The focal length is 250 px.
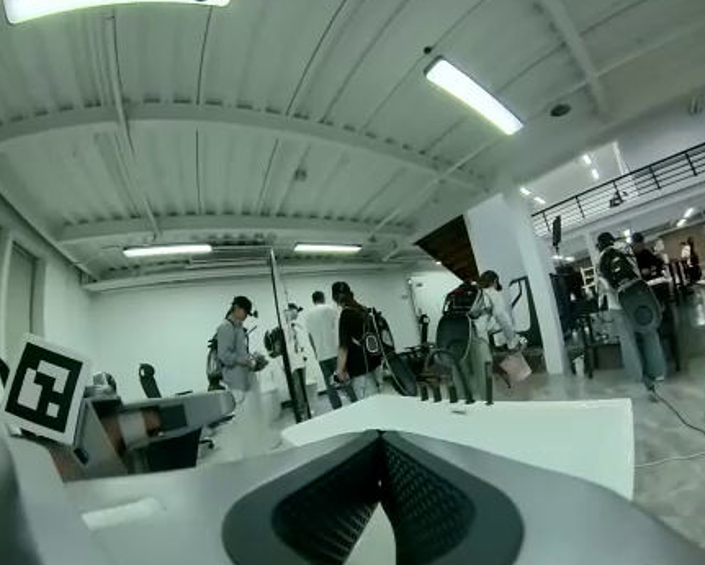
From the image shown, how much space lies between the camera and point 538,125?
83.27 inches

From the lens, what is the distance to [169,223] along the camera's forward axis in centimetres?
278.5

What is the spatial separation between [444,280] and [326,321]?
11.249 feet

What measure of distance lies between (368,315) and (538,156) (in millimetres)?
2894

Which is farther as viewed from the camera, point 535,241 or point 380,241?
point 380,241

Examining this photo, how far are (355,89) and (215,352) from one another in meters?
2.47

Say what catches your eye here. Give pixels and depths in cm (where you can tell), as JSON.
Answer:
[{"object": "fittings", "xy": [467, 392]}, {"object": "tub", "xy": [529, 434], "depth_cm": 65.6}]

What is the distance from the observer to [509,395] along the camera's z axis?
216.2cm

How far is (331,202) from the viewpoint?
134.09 inches

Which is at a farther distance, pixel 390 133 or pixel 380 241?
pixel 380 241

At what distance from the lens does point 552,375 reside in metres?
2.26

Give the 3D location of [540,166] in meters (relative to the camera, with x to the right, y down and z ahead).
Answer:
(2.324, -1.564, 2.495)

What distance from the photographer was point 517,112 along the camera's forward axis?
196.4 centimetres

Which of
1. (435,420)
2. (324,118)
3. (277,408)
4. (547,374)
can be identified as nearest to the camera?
(435,420)

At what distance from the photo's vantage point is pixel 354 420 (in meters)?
1.26

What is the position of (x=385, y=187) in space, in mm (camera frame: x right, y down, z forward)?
(419, -1288, 3245)

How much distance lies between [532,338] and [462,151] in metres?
2.71

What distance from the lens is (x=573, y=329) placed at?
2.83 m
